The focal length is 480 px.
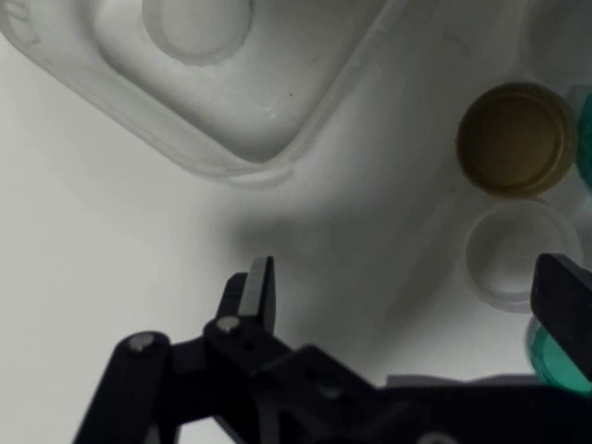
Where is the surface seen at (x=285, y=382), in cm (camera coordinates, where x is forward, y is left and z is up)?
(9.0, 0.2, -3.0)

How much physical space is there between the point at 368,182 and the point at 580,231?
78 mm

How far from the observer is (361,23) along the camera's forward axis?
0.581 feet

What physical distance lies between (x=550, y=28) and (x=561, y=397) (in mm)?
134

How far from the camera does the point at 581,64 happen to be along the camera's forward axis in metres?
0.162

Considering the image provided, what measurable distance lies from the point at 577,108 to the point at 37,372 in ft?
0.810

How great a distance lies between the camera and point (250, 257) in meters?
0.195

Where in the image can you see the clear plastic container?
(277, 46)

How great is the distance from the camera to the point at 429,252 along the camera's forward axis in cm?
18.0

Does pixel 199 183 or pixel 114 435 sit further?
pixel 199 183

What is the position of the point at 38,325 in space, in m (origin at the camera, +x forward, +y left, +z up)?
(0.217, 0.115, -0.046)

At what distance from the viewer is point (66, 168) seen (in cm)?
20.8

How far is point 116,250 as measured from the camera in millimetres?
206

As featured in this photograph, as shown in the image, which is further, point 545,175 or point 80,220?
point 80,220

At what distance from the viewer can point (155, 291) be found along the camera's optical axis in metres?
0.204

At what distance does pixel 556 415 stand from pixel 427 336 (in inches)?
4.05

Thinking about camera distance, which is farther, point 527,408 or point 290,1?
point 290,1

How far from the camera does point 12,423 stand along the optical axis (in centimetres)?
22.4
